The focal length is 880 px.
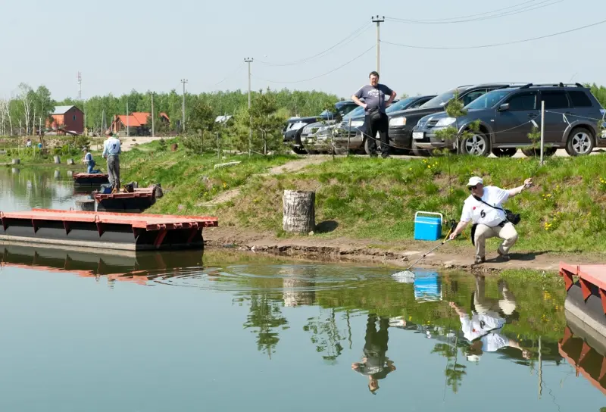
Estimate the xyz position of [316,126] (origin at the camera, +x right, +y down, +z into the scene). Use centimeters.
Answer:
(44, -267, 2934)

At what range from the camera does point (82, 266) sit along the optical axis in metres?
18.8

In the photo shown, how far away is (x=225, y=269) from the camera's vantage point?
55.9 ft

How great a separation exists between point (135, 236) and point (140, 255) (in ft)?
1.99

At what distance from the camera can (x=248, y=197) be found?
22.9 m

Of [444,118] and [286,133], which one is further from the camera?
[286,133]

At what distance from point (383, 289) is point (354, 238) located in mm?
4821

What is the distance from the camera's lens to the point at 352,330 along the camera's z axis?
12.1 m

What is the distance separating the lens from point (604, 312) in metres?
11.3

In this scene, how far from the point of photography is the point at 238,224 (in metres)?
22.1

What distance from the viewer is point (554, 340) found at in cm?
1138

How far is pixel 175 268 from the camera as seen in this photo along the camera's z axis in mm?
17688

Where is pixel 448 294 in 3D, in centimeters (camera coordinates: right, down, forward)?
(238, 145, 1439)

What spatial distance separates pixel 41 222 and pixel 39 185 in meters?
28.8

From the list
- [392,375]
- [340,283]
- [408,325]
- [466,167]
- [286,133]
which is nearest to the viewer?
[392,375]

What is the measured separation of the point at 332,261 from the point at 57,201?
21297 mm

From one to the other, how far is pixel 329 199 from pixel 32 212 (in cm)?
828

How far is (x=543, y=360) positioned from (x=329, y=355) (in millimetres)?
2565

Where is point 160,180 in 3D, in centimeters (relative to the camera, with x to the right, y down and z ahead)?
(-609, -108, 3750)

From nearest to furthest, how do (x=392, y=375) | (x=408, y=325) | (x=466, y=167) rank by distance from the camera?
1. (x=392, y=375)
2. (x=408, y=325)
3. (x=466, y=167)

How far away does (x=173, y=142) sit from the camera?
65875 mm

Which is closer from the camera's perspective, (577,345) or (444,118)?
(577,345)

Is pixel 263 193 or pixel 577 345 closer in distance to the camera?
pixel 577 345
